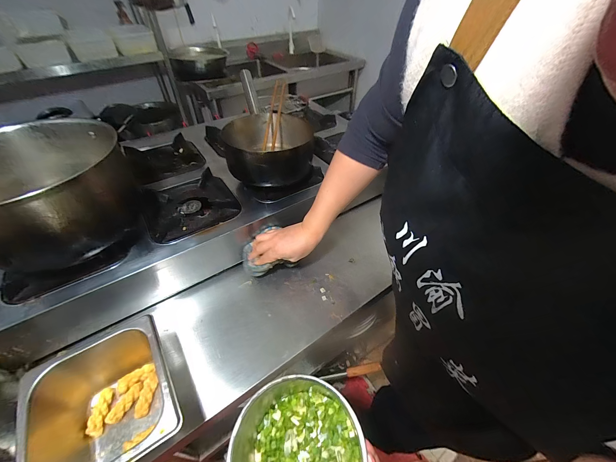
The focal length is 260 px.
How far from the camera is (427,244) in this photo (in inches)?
9.17

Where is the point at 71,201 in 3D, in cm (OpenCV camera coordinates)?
(-32.1, -4.0, 35.4)

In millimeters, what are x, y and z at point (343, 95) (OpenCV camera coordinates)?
(291, -1109, 2128)

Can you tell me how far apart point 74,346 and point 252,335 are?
0.319m

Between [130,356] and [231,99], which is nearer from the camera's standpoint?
[130,356]

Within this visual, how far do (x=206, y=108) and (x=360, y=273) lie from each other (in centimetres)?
197.5

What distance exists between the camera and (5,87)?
127.4 cm

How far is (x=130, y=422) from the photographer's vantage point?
39.2 cm

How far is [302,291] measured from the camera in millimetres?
553

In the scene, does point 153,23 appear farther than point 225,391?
Yes

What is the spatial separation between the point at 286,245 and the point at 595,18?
0.428 meters

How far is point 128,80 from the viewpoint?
1.538 meters

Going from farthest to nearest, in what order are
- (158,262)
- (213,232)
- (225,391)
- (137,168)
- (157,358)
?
(137,168) → (213,232) → (158,262) → (225,391) → (157,358)

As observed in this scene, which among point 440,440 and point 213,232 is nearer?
point 213,232

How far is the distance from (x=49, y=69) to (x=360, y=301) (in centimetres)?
178.6

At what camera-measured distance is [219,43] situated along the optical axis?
1979mm

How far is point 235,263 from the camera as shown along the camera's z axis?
22.94 inches

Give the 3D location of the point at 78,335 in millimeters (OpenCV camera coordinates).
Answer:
(-410, 187, 466)

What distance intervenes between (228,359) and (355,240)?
0.374 meters

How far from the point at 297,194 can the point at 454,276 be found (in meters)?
0.438

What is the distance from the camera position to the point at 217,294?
545 millimetres

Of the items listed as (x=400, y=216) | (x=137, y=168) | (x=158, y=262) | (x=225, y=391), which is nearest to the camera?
(x=400, y=216)

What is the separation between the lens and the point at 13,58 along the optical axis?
3.628 ft
